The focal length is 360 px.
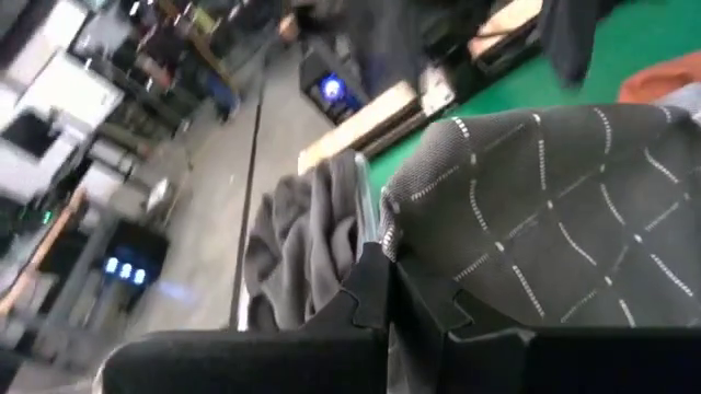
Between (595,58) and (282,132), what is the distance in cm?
297.3

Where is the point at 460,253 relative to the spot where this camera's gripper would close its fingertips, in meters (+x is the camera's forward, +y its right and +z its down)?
(0.006, 0.025, -0.002)

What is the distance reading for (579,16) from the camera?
0.121 metres

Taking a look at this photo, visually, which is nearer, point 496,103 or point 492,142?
point 492,142

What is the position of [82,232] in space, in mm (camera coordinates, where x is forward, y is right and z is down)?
(3241, -2504, 297)

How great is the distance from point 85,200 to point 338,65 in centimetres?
277.0

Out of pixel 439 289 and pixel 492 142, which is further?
pixel 492 142

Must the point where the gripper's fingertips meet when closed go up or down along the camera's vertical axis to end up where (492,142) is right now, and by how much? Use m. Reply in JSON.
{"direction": "up", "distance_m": 0.038}

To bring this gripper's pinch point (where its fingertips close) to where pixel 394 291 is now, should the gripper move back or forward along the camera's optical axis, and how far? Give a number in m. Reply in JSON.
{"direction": "back", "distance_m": 0.021}

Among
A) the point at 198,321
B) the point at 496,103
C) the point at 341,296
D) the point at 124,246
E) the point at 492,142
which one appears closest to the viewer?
the point at 341,296

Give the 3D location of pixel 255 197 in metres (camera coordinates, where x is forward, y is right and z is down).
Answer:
(2.874, -0.794, -0.024)

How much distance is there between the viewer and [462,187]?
0.113 m

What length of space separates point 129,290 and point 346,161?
3652mm

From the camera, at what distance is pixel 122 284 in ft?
10.714

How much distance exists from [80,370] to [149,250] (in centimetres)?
118.2

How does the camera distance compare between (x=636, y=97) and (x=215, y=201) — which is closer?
(x=636, y=97)

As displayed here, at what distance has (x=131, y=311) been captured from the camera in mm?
3142

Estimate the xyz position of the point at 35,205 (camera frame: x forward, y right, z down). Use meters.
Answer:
(3.207, -2.909, 0.043)

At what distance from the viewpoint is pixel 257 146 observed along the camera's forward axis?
343.4 cm

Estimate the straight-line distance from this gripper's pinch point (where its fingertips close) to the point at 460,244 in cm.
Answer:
2.6

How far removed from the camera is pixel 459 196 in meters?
0.114

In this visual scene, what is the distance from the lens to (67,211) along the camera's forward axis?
10.018 feet

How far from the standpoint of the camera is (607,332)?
3.6cm

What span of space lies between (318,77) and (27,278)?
258.9cm

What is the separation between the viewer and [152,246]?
3.284 m

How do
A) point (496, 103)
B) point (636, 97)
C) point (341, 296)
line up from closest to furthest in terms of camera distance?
point (341, 296) < point (636, 97) < point (496, 103)

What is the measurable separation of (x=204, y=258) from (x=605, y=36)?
9.455ft
